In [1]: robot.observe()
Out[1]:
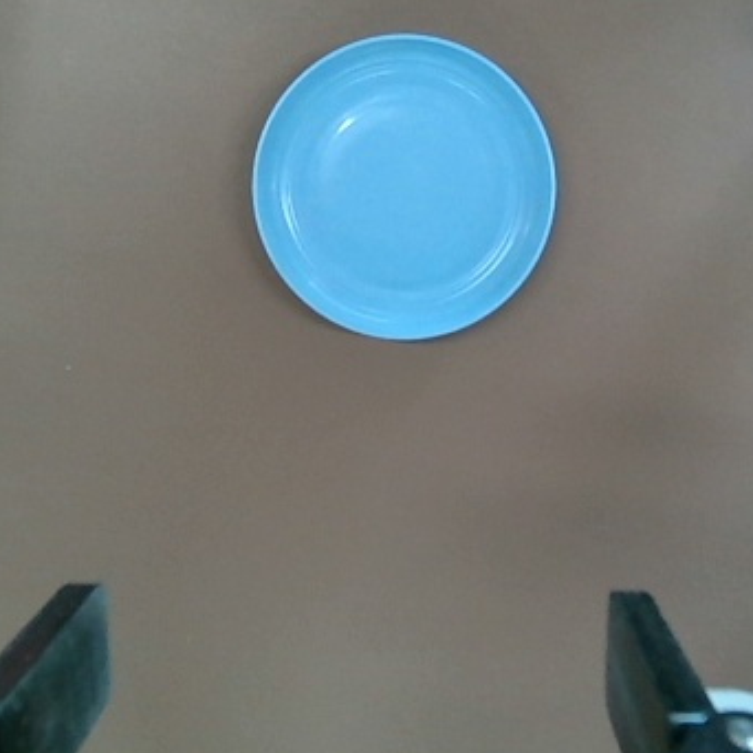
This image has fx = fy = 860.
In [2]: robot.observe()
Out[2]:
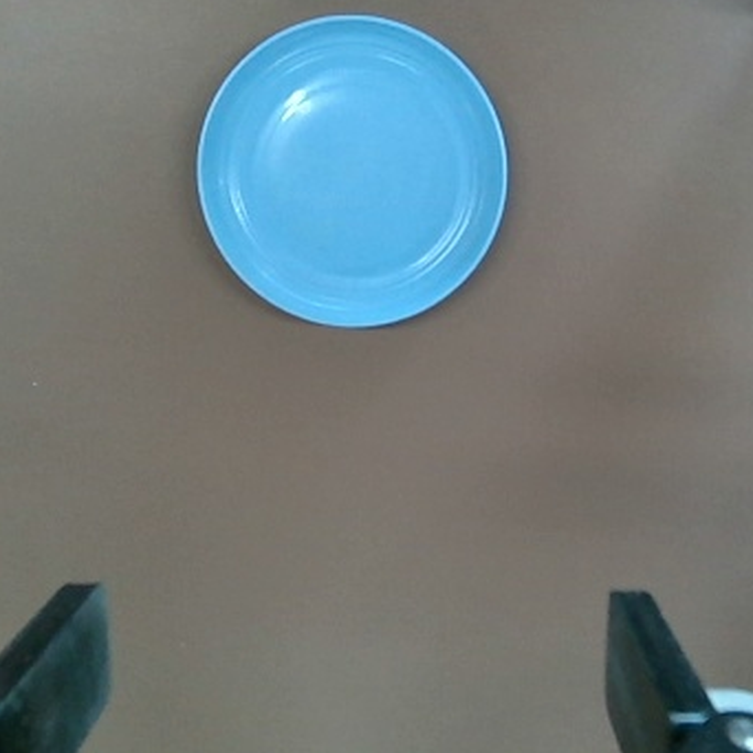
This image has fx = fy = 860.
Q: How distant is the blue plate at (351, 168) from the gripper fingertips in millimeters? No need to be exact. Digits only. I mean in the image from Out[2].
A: 430
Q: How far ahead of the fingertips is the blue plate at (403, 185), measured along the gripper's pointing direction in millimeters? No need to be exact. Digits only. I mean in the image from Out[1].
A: 426
